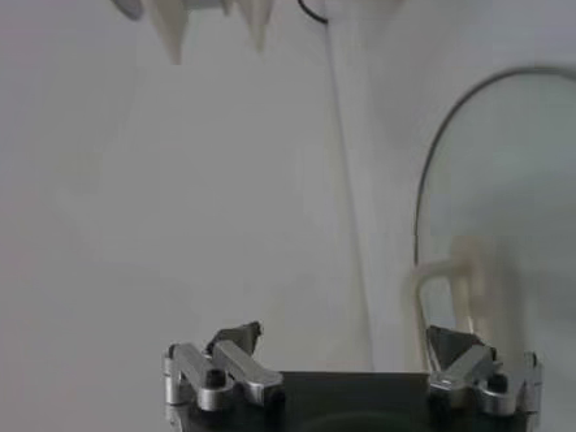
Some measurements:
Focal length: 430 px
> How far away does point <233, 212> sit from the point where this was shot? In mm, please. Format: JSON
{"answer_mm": 601}
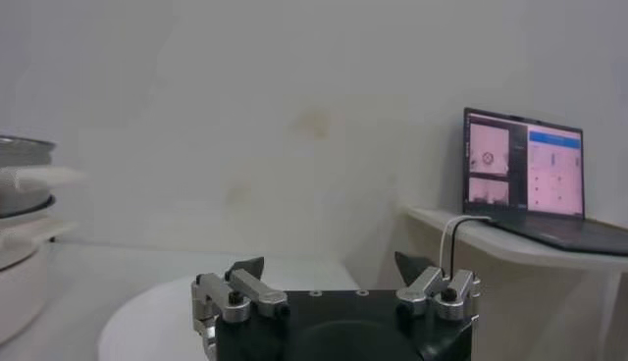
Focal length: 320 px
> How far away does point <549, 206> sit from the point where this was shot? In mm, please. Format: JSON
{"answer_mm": 791}
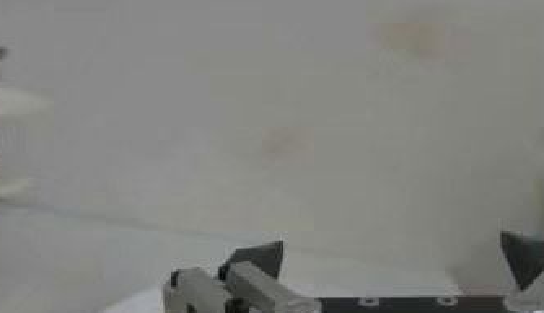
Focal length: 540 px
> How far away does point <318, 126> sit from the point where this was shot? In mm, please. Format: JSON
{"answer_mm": 730}
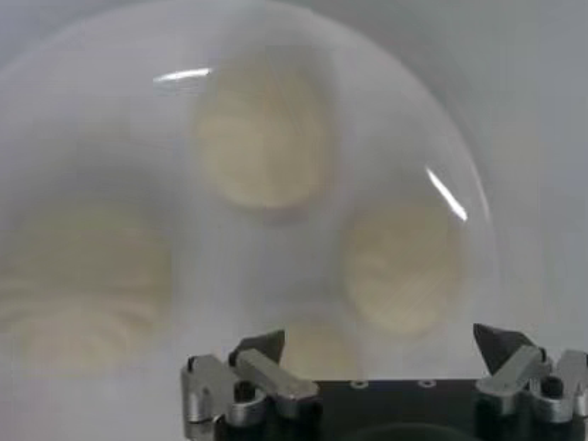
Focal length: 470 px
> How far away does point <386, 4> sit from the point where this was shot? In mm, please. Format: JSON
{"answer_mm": 314}
